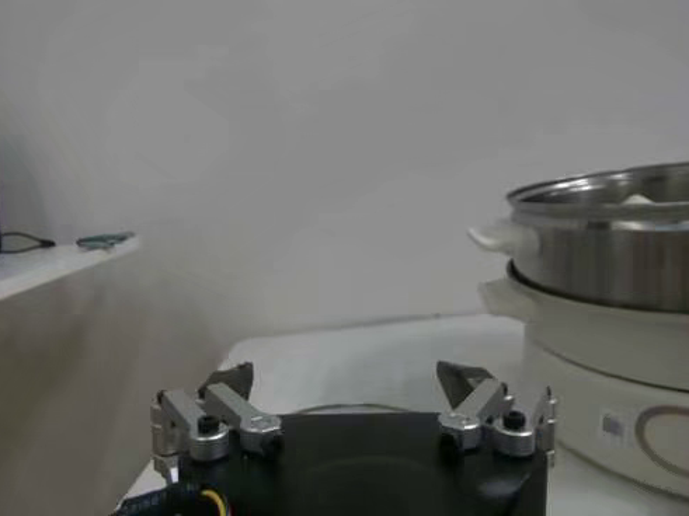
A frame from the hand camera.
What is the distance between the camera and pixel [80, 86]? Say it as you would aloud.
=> Seventy-five centimetres
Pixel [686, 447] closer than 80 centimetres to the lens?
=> Yes
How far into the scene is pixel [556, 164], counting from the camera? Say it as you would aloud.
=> Seventy-two centimetres
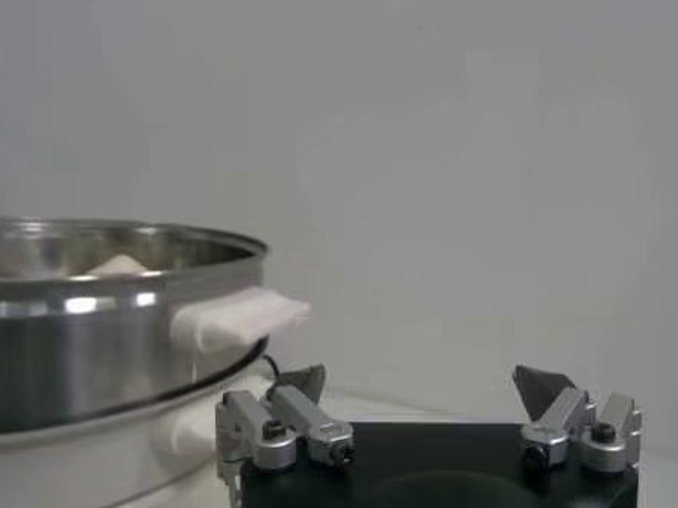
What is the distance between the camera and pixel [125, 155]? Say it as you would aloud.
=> Seventy-six centimetres
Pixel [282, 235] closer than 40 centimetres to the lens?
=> No
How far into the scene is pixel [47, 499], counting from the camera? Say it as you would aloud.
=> Twenty-six centimetres
